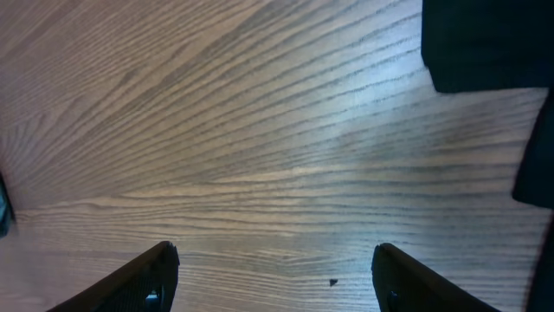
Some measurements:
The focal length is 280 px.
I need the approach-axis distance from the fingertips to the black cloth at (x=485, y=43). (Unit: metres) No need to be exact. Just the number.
0.09
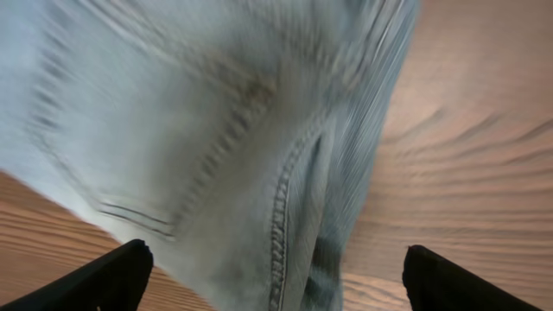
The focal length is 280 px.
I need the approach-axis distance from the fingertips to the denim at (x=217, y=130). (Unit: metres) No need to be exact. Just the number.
0.12
